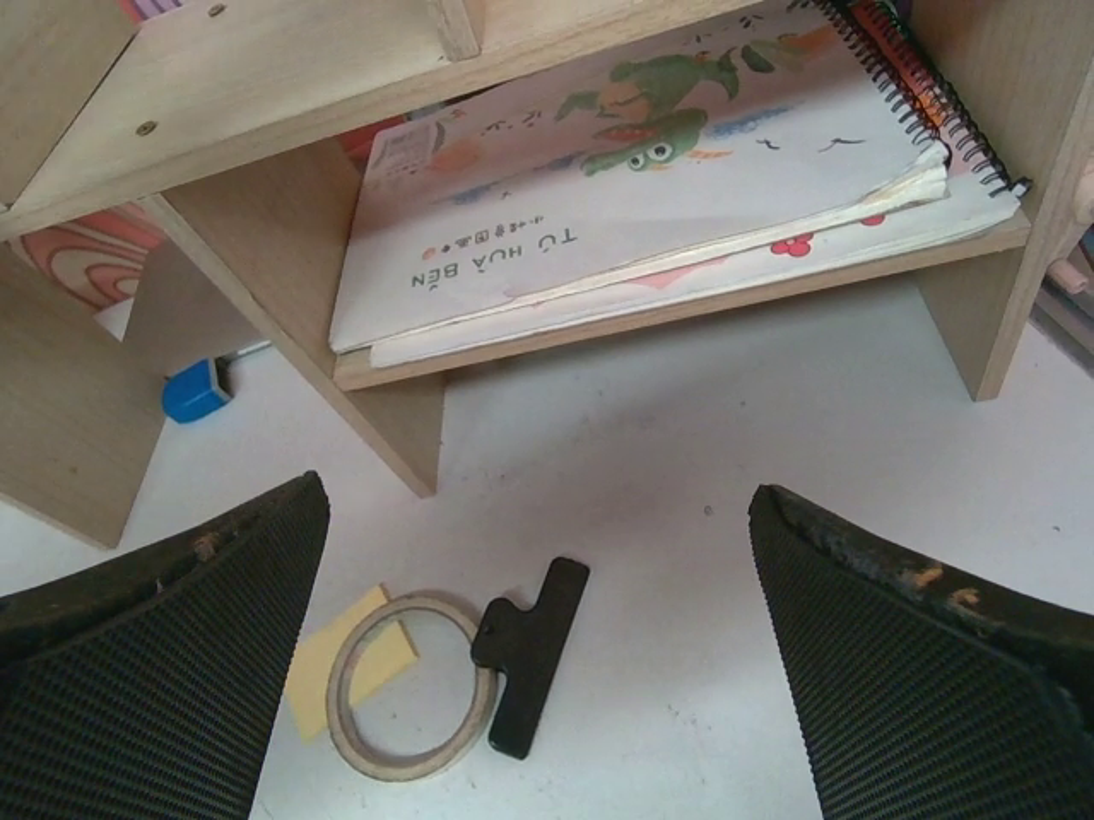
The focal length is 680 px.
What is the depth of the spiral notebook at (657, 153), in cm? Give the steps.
True span ≈ 28.4 cm
Edges: (350, 237), (904, 86)
Span in pixels = √((904 - 350)² + (237 - 86)²) = 574 px
Depth = focal length · true span / span in pixels = 680 · 28.4 / 574 = 33.6 cm
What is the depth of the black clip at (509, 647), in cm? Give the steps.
True span ≈ 4.4 cm
Edges: (476, 636), (557, 663)
Span in pixels = √((557 - 476)² + (663 - 636)²) = 85 px
Depth = focal length · true span / span in pixels = 680 · 4.4 / 85 = 35.2 cm
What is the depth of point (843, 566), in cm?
10.5
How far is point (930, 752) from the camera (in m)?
0.08
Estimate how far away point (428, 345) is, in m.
0.32
